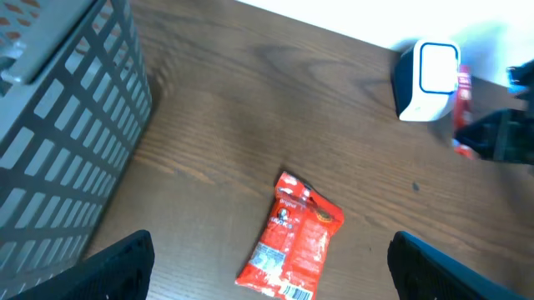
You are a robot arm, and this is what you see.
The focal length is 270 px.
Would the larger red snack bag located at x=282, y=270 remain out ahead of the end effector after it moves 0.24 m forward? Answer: no
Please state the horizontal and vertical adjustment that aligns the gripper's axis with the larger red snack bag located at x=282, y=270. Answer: 1.8 cm to the right and 23.0 cm down
